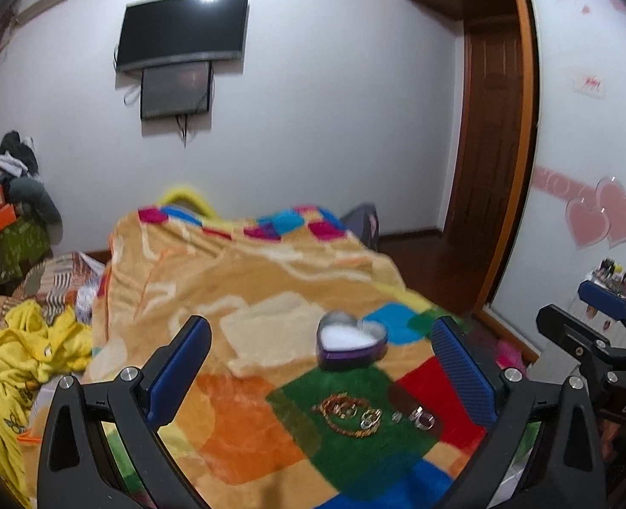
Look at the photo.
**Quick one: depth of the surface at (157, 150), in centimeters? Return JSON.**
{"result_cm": 119.4}

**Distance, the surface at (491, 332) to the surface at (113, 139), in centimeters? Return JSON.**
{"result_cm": 231.7}

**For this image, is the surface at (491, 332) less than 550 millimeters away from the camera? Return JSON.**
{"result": false}

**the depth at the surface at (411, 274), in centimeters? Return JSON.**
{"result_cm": 166.3}

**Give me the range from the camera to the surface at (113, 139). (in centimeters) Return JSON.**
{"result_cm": 105.3}

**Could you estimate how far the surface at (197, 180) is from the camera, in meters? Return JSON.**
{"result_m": 1.362}

